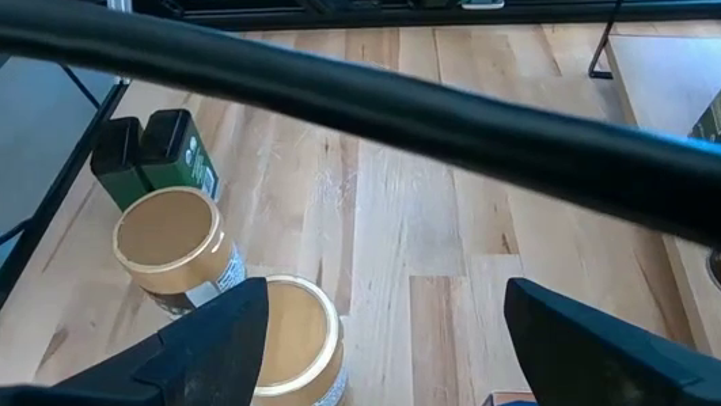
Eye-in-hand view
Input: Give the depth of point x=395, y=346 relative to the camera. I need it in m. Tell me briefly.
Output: That's 0.305 m.
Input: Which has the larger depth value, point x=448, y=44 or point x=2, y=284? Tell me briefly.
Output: Probably point x=448, y=44.
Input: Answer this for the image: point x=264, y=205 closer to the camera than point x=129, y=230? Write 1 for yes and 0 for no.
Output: 0
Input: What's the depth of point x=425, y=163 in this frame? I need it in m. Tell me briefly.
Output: The depth is 0.417 m.
